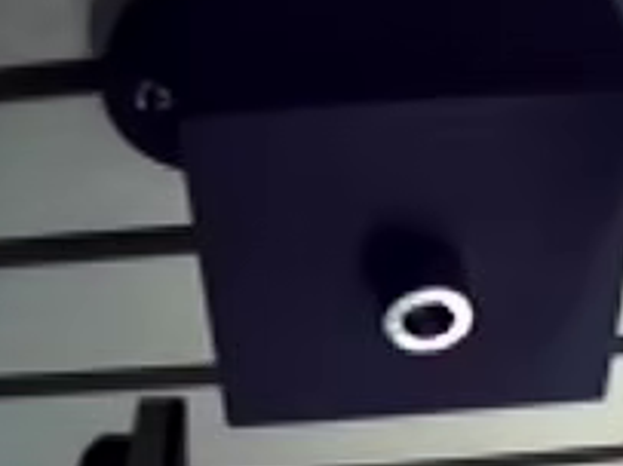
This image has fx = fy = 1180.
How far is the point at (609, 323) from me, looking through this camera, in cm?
21.0 centimeters.
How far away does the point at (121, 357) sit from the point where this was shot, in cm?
31.5 centimeters.
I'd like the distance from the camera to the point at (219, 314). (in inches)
8.0 inches.
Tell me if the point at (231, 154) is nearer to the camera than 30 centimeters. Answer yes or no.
Yes.
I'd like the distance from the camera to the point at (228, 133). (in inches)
7.0 inches.
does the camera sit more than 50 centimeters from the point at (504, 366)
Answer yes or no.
No.
